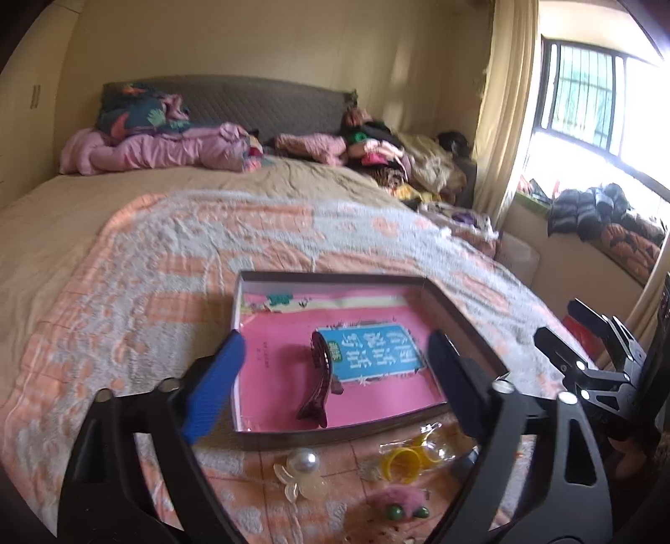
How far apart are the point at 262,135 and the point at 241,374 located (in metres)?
1.879

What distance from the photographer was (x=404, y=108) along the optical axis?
2133 millimetres

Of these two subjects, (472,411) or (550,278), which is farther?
(550,278)

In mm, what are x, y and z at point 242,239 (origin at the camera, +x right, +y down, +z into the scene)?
(-178, -52, 479)

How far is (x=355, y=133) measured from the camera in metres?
1.679

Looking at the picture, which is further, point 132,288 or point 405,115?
point 405,115

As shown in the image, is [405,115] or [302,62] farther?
[405,115]

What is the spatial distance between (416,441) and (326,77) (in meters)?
2.413

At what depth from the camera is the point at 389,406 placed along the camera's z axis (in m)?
0.229

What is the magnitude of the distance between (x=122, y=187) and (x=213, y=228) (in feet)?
1.974

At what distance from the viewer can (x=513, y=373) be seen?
0.285m

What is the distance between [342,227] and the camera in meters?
0.650

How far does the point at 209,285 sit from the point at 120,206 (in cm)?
51.6

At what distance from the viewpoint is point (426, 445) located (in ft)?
0.611

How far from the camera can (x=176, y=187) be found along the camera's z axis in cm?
74.1

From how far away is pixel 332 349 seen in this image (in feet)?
0.931

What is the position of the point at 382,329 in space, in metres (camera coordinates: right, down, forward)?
(0.064, 0.083, 0.333)
